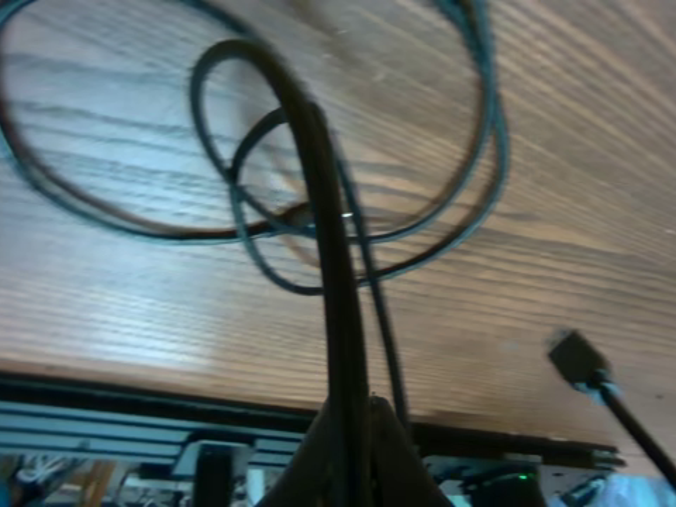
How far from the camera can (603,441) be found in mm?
440

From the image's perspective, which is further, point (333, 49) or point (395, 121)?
point (395, 121)

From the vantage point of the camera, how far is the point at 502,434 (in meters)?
0.398

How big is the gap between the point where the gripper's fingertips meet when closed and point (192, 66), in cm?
13.5

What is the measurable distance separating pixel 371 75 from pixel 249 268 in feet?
0.370

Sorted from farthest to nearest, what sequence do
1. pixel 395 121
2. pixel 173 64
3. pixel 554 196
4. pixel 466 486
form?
1. pixel 466 486
2. pixel 554 196
3. pixel 395 121
4. pixel 173 64

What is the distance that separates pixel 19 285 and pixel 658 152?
12.40 inches

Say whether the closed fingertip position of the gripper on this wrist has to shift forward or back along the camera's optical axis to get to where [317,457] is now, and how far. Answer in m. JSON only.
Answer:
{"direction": "back", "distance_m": 0.030}

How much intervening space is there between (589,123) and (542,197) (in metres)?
0.041

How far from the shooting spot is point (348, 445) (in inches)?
2.49

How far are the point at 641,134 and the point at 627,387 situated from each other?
0.849ft

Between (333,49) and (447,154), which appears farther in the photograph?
(447,154)

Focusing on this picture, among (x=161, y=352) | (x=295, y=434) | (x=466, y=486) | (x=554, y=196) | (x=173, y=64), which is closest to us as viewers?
(x=173, y=64)

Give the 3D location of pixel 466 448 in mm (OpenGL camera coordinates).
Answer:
(106, -160, -369)

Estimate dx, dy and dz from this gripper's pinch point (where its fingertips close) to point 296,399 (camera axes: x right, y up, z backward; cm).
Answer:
(-3.3, -6.9, -22.9)

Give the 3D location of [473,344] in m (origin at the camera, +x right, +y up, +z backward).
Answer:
(0.091, -0.061, -0.302)

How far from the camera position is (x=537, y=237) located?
24.1cm

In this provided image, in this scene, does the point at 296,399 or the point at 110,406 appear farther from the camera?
the point at 296,399

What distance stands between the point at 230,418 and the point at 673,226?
29.7 centimetres

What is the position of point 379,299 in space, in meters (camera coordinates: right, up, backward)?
(0.023, -0.025, -0.253)

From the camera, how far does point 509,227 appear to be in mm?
234

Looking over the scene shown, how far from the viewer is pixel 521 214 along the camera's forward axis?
22.9cm

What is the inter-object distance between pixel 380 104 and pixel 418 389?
22.4 cm

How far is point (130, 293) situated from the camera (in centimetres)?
23.9

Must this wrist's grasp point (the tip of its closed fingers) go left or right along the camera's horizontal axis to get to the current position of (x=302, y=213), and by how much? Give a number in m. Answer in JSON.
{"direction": "left", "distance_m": 0.021}

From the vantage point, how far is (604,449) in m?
0.451

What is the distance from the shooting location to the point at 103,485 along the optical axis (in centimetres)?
127.8
